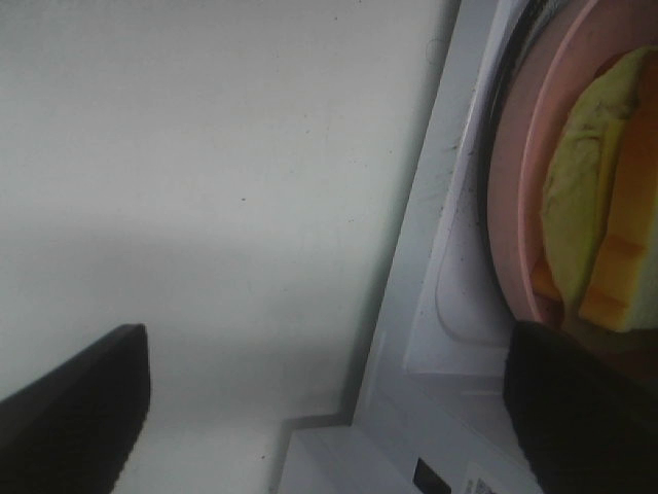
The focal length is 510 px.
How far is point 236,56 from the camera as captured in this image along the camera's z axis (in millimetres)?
235

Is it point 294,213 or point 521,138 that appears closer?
point 521,138

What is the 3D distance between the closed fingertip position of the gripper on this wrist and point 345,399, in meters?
0.189

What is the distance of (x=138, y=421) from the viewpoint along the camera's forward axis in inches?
4.43

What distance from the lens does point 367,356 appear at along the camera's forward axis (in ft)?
0.981

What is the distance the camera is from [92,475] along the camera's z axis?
3.63 inches

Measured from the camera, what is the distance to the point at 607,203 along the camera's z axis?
246 mm

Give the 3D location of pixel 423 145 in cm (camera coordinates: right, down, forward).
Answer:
(4.8, -4.2, 26.2)

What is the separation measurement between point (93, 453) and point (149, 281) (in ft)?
0.494

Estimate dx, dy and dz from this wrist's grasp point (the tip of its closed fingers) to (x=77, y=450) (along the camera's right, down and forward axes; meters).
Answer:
(-0.042, 0.006, -0.034)

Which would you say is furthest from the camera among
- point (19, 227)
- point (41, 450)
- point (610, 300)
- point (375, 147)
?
point (375, 147)

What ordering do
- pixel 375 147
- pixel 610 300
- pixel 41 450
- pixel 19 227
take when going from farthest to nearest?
pixel 375 147
pixel 610 300
pixel 19 227
pixel 41 450

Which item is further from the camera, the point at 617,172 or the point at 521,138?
the point at 617,172

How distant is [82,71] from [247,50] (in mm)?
70

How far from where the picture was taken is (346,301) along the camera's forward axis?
28.6 cm

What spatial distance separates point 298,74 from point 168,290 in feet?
0.393

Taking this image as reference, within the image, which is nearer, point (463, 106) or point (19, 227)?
point (19, 227)

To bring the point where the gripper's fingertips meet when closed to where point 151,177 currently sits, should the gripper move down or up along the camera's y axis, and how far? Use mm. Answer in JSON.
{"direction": "up", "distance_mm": 54}

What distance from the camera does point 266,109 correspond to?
246 millimetres

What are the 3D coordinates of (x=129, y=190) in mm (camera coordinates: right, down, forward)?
(-87, -16, 225)

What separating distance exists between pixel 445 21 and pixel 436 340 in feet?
0.552

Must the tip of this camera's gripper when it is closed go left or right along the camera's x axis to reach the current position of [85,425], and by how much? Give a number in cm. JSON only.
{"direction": "left", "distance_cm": 4.2}

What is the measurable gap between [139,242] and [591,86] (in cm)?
21.8

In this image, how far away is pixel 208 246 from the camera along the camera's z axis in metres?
0.246

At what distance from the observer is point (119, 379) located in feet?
0.333

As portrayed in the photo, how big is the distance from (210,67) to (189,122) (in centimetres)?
2.6

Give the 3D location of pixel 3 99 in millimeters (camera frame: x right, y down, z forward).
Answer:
(-125, -49, 200)
